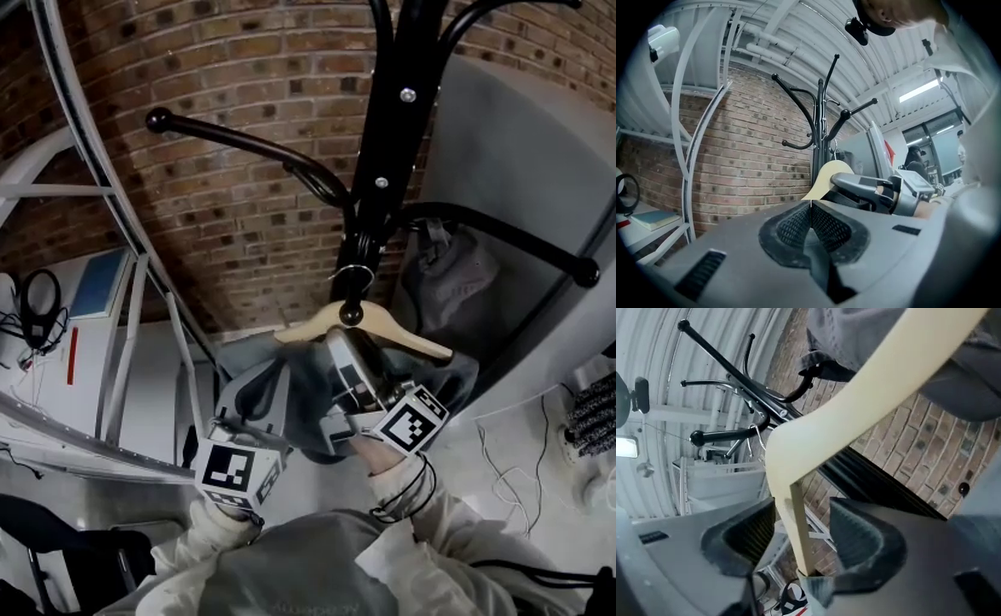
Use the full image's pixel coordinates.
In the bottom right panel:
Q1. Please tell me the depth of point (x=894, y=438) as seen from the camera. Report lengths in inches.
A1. Roughly 19.3 inches.

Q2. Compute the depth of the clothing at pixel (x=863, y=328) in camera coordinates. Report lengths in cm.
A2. The depth is 5.2 centimetres.

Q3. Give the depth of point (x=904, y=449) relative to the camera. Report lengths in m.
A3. Depth: 0.471 metres.

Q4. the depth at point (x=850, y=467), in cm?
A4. 12.6 centimetres or so.

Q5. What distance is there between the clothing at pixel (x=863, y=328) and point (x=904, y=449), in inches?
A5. Around 21.8 inches, point to point.

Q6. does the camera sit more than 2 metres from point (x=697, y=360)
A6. No

